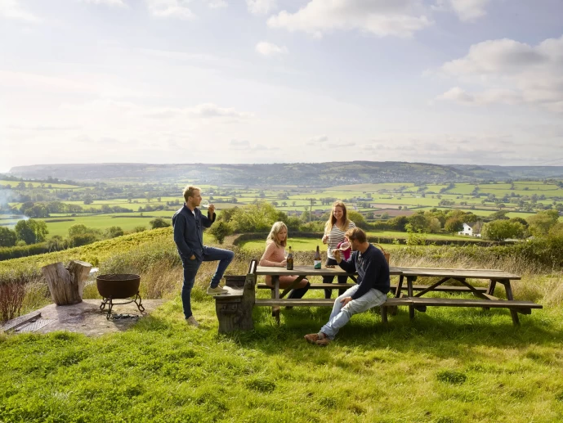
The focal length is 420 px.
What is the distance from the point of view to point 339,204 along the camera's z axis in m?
7.18

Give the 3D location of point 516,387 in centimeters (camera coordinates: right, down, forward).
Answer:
(238, 178, 425)

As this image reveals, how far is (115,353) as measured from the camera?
4939 mm

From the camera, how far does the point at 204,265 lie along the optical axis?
1182cm

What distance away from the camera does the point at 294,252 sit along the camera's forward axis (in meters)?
25.0

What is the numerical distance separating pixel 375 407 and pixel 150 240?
26.9 meters

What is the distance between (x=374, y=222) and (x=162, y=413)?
44710mm

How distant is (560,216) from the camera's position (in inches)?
2350

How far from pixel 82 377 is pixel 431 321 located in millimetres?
4749

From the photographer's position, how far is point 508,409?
12.6 feet

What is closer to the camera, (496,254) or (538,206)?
(496,254)

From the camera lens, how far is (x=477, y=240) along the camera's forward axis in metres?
39.7

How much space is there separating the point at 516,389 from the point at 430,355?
1.05 metres

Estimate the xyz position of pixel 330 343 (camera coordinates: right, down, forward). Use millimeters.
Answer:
(639, 1718, 5469)

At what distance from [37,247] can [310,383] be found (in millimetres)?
46525

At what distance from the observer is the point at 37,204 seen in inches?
3076

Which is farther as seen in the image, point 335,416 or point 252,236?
point 252,236

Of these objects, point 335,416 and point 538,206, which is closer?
point 335,416

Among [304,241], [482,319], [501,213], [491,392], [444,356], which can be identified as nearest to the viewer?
[491,392]

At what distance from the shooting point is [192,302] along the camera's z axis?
25.6ft

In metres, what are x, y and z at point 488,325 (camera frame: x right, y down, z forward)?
(3.03, 1.67, 6.15)

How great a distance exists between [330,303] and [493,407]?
2570 millimetres

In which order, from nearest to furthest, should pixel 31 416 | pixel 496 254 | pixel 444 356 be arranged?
1. pixel 31 416
2. pixel 444 356
3. pixel 496 254
